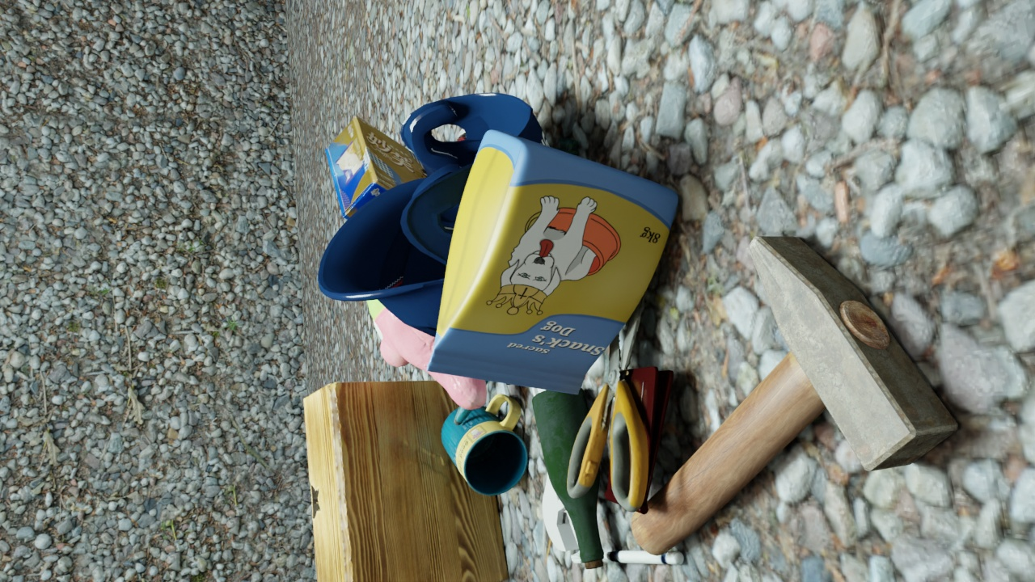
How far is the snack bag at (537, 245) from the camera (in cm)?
62.9
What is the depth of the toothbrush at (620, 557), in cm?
69.6
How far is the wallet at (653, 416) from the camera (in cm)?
62.7
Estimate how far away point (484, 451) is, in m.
0.90
